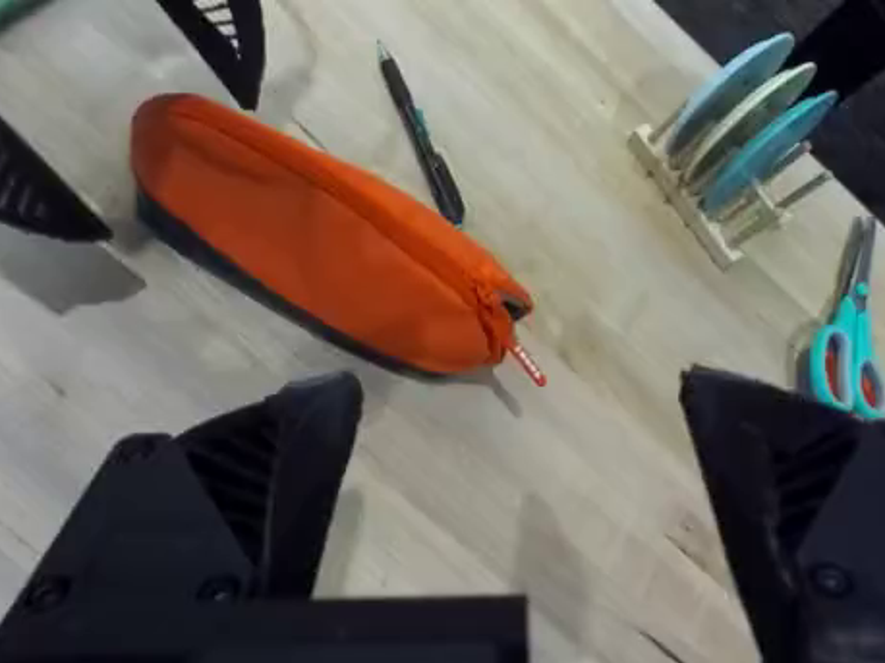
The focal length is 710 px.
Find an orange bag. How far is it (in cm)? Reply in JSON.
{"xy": [279, 215], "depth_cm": 36.7}
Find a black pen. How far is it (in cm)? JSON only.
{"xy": [445, 194], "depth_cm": 47.6}
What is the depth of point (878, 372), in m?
0.548
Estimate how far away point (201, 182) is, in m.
0.367
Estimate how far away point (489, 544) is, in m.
0.431
